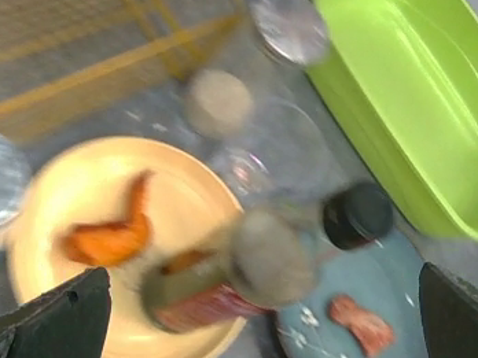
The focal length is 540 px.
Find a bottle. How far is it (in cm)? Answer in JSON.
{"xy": [263, 262], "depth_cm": 29.8}
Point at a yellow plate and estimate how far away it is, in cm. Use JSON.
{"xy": [83, 184], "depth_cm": 43.8}
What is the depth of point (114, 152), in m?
0.453
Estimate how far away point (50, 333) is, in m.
0.108
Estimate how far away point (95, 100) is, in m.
0.475
